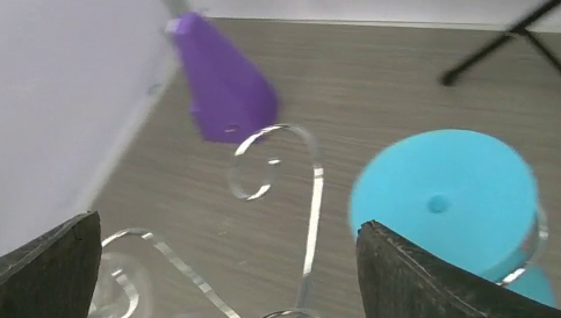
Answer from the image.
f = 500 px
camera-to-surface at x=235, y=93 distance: 67.1 centimetres
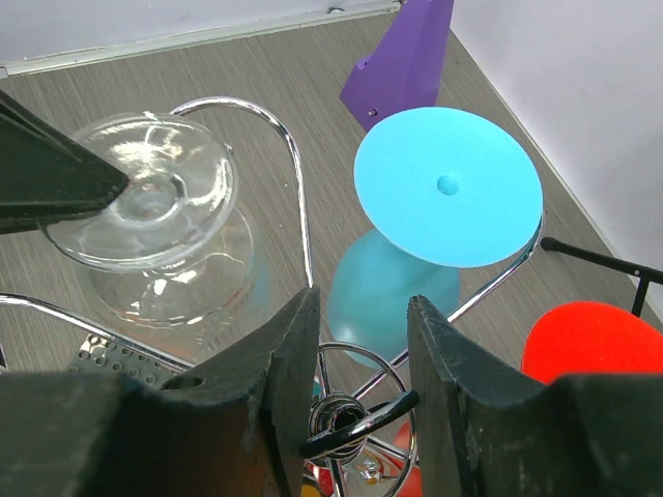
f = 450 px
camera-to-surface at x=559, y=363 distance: 16.1 centimetres
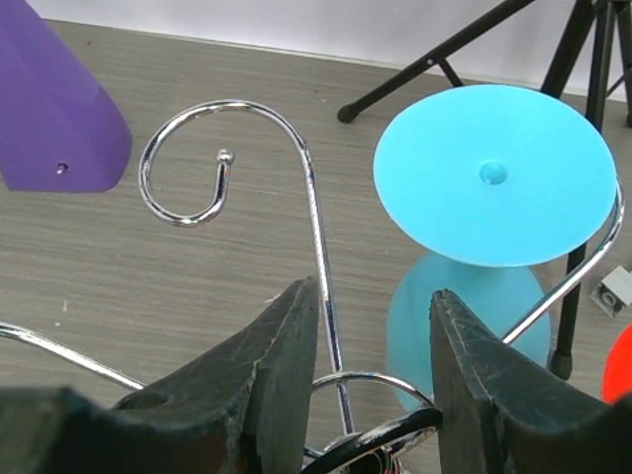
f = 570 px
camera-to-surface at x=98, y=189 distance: 60.4 centimetres
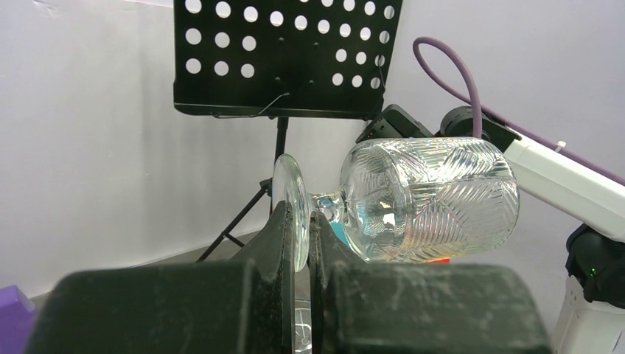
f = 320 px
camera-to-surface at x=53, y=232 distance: 65.2 centimetres
